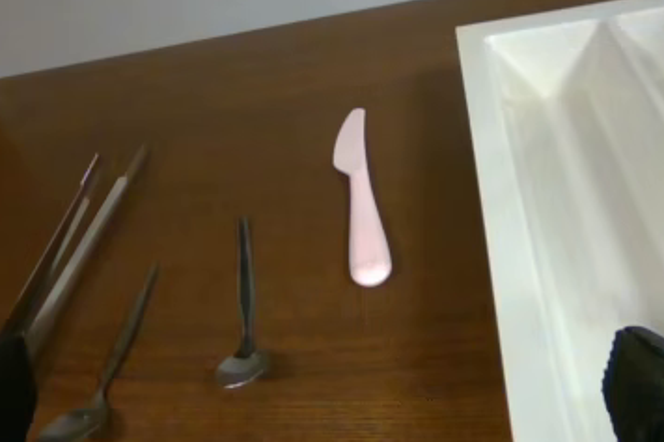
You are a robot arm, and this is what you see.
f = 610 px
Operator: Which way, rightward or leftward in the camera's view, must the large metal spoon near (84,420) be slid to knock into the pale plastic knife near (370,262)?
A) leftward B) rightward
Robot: B) rightward
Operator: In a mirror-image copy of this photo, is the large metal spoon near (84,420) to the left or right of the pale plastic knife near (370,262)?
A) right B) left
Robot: A) right
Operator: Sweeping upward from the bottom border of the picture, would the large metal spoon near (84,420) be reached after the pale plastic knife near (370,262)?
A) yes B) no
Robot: B) no
